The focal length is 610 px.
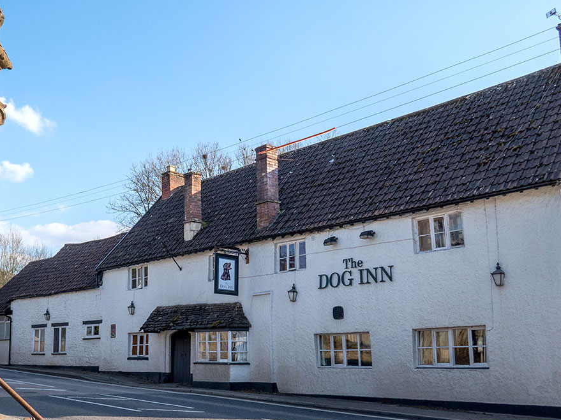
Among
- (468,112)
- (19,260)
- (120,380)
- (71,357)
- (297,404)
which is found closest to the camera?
(297,404)

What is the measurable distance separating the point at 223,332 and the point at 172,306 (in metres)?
3.73

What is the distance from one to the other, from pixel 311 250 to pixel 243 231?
368 centimetres

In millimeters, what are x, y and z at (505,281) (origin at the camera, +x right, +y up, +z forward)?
(5724, -1857, 16258)

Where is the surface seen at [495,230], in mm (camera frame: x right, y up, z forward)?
(5608, -560, 16688)

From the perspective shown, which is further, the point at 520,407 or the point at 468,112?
the point at 468,112

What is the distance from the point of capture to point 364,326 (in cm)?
1889

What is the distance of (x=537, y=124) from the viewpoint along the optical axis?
1797 centimetres

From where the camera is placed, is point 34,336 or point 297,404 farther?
point 34,336

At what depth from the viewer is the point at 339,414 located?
15611 mm

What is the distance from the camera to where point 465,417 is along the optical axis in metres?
14.7

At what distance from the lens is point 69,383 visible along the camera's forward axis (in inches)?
869

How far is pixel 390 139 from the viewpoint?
2228 cm

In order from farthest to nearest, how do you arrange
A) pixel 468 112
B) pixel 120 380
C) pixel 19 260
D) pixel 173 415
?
pixel 19 260, pixel 120 380, pixel 468 112, pixel 173 415

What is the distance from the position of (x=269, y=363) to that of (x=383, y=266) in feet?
19.1

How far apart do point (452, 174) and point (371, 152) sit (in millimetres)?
4502

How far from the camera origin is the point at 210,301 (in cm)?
2390

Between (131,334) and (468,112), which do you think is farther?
(131,334)

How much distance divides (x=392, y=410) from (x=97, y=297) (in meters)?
18.2

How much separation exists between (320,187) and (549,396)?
10294 mm

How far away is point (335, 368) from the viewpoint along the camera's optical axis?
1944 cm

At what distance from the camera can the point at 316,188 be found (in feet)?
74.1

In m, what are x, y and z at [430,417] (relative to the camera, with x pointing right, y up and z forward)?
(3.57, -5.00, 14.82)
